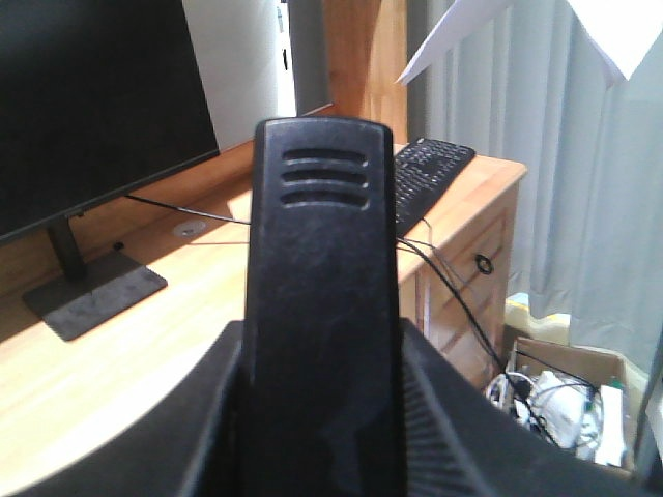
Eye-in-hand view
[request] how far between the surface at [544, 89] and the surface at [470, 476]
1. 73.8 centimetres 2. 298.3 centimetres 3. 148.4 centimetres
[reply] 3
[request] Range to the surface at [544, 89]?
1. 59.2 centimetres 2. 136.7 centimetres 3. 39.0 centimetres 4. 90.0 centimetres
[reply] 2
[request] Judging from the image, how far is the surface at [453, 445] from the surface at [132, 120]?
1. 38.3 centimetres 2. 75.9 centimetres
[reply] 2
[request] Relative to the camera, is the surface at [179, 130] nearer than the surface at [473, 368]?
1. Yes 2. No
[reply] 1
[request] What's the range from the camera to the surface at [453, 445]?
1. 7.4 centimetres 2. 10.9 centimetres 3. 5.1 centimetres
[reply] 1
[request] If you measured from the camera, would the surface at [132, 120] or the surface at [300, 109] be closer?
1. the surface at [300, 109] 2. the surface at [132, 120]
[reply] 2
